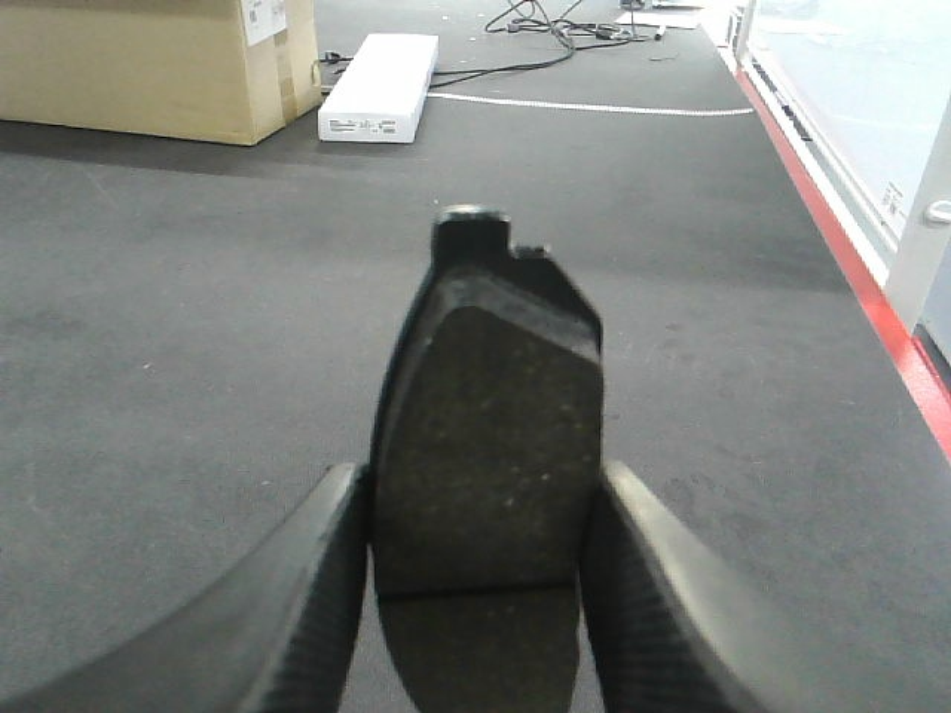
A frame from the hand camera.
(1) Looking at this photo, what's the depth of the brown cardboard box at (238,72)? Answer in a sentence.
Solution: It's roughly 100.0cm from the lens.
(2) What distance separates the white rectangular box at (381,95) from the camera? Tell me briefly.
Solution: Roughly 112.8cm.
